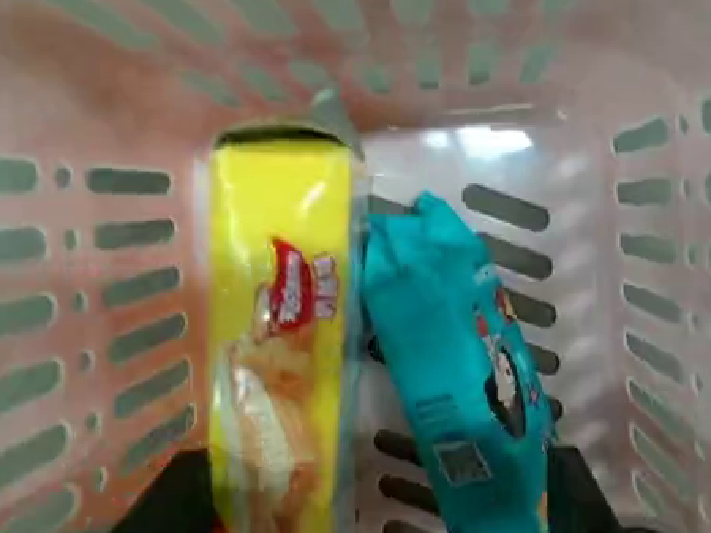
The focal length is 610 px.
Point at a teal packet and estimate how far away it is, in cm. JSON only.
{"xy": [462, 381], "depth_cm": 18.6}
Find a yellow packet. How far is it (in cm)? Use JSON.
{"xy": [283, 381], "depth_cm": 14.0}
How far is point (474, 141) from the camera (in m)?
0.228
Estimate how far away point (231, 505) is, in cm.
14.2
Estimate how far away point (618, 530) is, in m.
0.102
